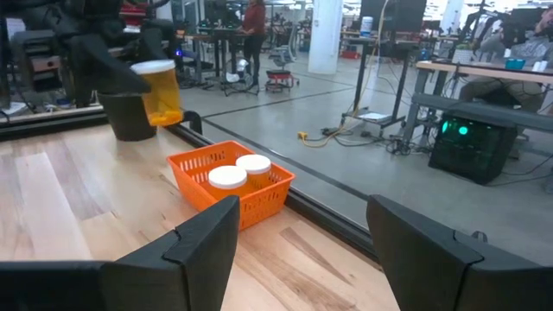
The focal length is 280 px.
To line the gripper up with the basket at (193, 163), it needs to move 13.7 centimetres to the left.
To line the gripper up with the white cap at (227, 176), it needs to move 6.9 centimetres to the left.
Along the tool axis, the basket at (193, 163) sits beyond the tool tip by 29.2 centimetres.
